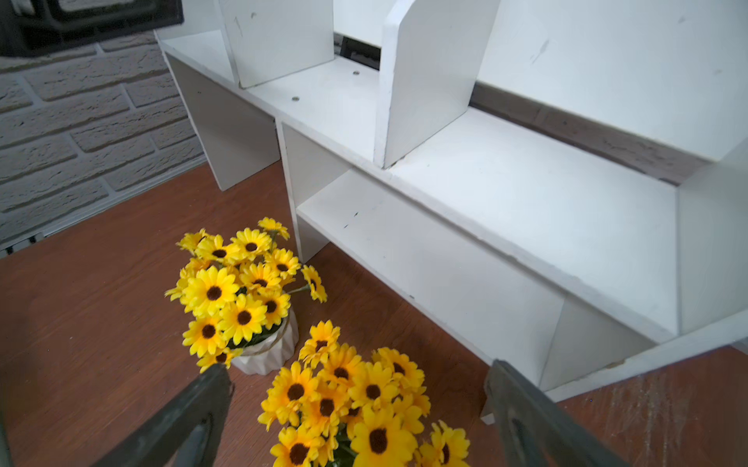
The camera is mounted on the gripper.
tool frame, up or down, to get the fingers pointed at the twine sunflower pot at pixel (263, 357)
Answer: Shift down.
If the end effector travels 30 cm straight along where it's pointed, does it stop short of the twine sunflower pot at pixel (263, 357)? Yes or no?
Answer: no
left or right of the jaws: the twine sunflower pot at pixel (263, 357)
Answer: Left, judging by the image.
